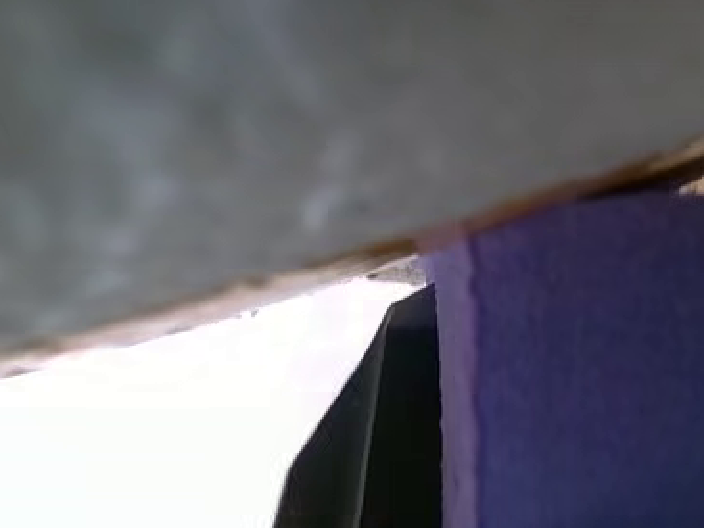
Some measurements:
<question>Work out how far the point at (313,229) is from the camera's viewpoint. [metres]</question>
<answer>0.062 m</answer>
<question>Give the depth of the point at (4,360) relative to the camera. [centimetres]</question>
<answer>7.0 cm</answer>
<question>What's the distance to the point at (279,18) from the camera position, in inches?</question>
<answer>1.8 in</answer>
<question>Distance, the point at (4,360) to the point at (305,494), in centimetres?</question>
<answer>2.9 cm</answer>
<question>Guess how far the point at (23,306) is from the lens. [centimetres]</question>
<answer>6.3 cm</answer>
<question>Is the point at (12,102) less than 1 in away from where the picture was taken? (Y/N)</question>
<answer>N</answer>
